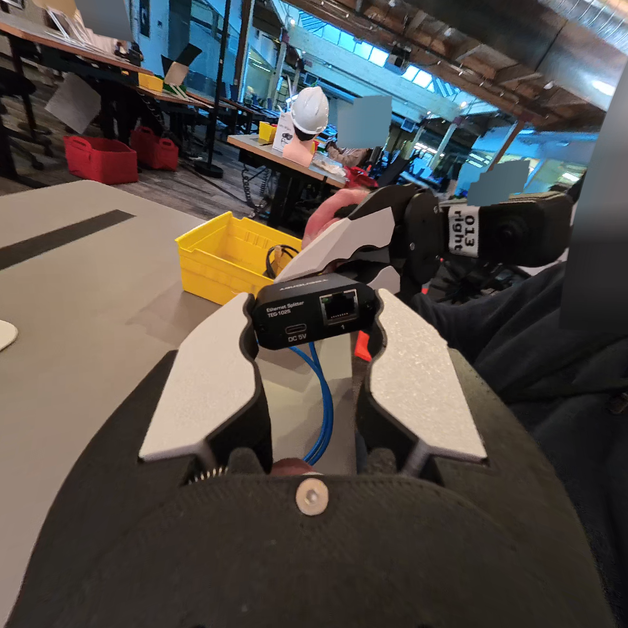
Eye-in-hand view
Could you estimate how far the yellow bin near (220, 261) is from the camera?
roughly 432 mm
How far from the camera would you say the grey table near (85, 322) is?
roughly 373 mm
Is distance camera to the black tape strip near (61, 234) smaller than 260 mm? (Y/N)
N
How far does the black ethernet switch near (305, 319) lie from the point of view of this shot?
roughly 112 mm
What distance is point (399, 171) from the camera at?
roughly 2451 mm
